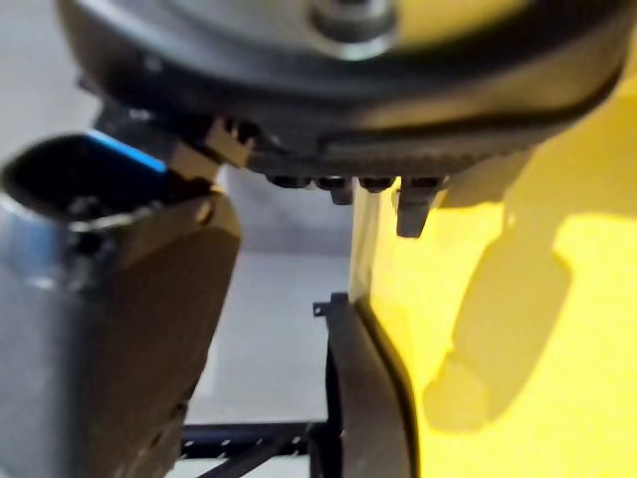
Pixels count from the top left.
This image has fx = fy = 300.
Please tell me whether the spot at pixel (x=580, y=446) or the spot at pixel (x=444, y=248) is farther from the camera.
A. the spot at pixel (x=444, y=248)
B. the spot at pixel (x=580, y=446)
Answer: A.
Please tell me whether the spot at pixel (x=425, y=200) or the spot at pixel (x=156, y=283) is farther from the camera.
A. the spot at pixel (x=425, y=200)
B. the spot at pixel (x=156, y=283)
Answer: A.
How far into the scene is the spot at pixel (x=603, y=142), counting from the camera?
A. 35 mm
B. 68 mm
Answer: B.
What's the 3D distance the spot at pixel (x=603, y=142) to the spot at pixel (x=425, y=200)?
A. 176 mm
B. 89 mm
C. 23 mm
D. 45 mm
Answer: D.
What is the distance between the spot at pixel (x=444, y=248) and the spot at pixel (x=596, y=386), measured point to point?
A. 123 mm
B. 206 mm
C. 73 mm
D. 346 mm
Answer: C.
